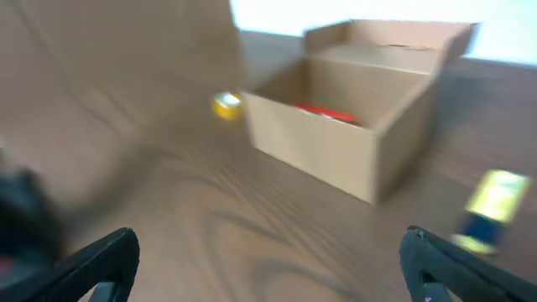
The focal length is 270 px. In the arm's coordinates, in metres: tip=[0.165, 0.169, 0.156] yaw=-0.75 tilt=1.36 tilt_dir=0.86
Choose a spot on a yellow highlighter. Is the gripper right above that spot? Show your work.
Yellow highlighter: pixel (492, 205)
Going straight down, the gripper lands: below the picture
Error right in the picture ~ 0.193 m
Error up in the picture ~ 0.122 m
Picture right, in the arm's axes = (cos(yaw), sin(yaw)) = (cos(-0.75), sin(-0.75)) = (0.732, -0.682)
Picture up, in the arm's axes = (-sin(yaw), cos(yaw)) = (0.682, 0.732)
Move = error right * picture right + error up * picture up = 0.193 * (0.732, -0.682) + 0.122 * (0.682, 0.732) = (0.224, -0.042) m
New position = tip + move = (0.165, 0.169) + (0.224, -0.042) = (0.389, 0.127) m
Length of the move = sqrt(0.224**2 + (-0.042)**2) = 0.228 m
Lined up (within 0.02 m)? 0.228 >= 0.02, so no
